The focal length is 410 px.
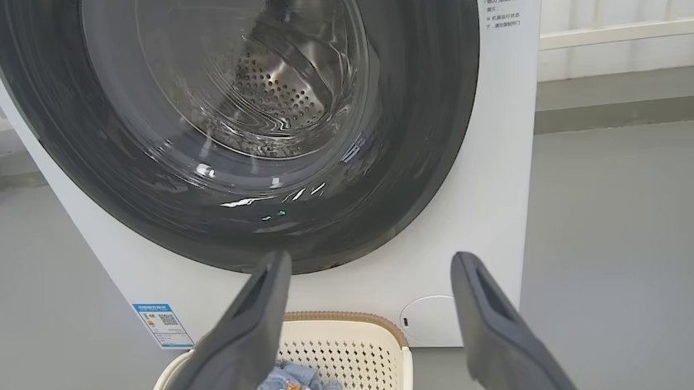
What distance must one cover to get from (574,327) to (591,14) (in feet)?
2.79

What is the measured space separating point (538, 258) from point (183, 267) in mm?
567

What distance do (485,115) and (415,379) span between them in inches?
14.33

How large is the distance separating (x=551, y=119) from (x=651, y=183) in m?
0.30

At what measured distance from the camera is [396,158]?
0.37 meters

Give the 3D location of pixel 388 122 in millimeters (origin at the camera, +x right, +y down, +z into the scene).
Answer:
(39, -66, 372)

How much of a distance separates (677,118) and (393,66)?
102.6 cm

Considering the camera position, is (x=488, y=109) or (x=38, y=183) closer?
(x=488, y=109)

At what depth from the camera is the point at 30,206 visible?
126.3cm

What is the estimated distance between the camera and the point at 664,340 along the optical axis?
512mm

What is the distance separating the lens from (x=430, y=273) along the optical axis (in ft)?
1.59

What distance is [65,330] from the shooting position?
2.447 feet

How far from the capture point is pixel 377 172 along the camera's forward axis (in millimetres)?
388

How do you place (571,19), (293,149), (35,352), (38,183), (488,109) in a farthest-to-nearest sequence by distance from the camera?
(38,183) > (571,19) > (35,352) > (293,149) > (488,109)

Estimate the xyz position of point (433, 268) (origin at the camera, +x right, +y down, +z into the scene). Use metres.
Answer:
(0.103, 0.089, 0.480)

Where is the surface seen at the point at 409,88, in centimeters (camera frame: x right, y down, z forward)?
(5.3, -9.0, 34.3)

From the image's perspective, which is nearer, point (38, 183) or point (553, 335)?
point (553, 335)

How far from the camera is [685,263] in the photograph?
0.61 m

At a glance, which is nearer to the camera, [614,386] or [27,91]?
[27,91]

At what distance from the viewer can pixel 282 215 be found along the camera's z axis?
1.423 feet

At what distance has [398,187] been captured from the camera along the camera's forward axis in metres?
0.38

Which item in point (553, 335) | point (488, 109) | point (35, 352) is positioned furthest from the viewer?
point (35, 352)

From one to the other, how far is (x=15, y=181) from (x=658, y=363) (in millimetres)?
1786
